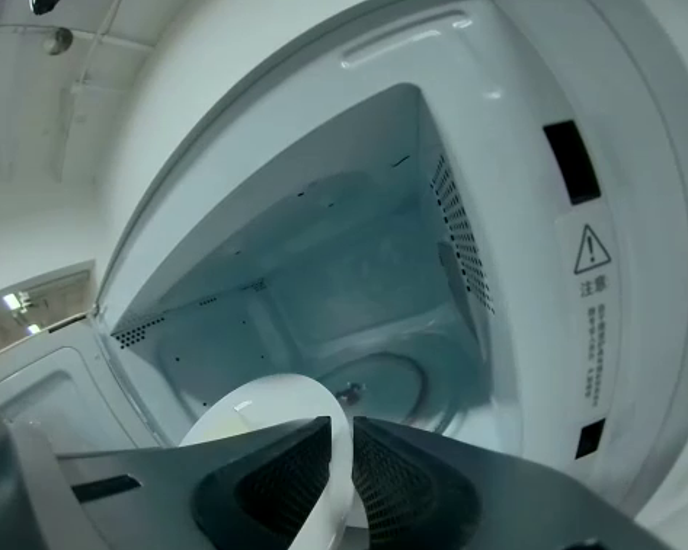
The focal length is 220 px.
How far away from the viewer does the spot at (373, 310) sit? Answer in a sentence.
Looking through the camera, the spot at (373, 310) is about 35.2 centimeters away.
From this vantage point, how far off is the spot at (412, 399)? Answer in a sentence.
From the lens, the spot at (412, 399) is about 17.7 centimeters away.
What distance separates the spot at (306, 162) from the camera? Answer in a sentence.
In this image, the depth of the spot at (306, 162) is roughly 7.6 centimeters.
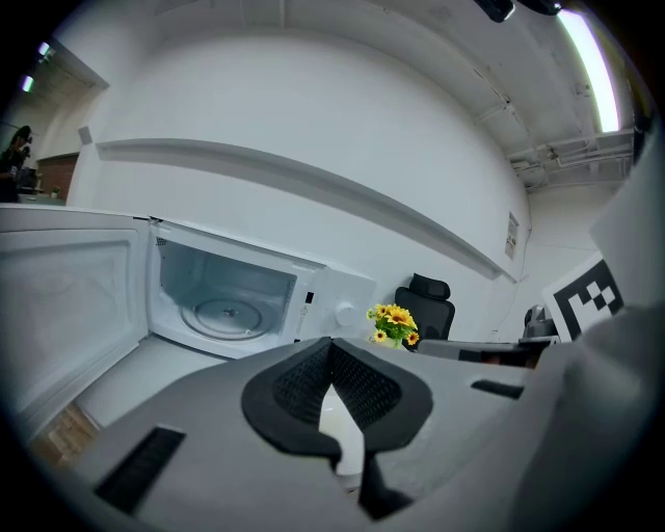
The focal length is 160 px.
How far away from the viewer does the spot at (468, 188) sit? Answer in a sentence.
Looking through the camera, the spot at (468, 188) is about 110.4 centimeters away.
From this vantage point, how far off is the spot at (378, 301)? Answer in a sentence.
From the lens, the spot at (378, 301) is about 120.0 centimeters away.
What distance separates the spot at (295, 311) from the camera? Answer in a sentence.
In this image, the depth of the spot at (295, 311) is roughly 28.5 centimeters.
